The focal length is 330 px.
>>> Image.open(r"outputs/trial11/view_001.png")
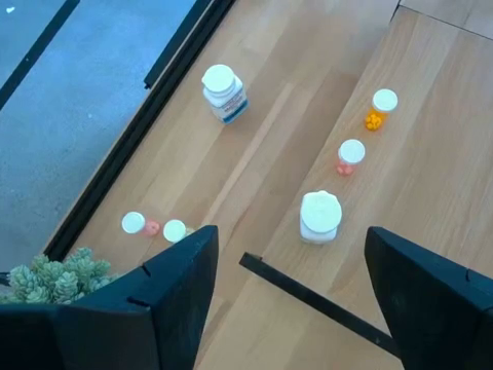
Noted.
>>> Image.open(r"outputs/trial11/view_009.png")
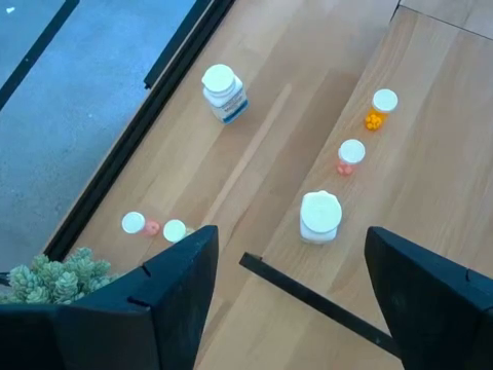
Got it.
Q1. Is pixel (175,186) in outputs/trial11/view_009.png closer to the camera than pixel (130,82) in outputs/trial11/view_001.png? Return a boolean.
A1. true

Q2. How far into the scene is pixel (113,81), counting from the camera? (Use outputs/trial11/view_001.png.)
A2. 153.3 cm

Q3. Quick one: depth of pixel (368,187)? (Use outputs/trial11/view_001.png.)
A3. 40.3 cm

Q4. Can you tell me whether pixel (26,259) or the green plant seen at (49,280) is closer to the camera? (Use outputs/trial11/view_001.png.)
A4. the green plant seen at (49,280)

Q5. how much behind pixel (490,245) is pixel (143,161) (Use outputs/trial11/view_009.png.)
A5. 9.9 cm

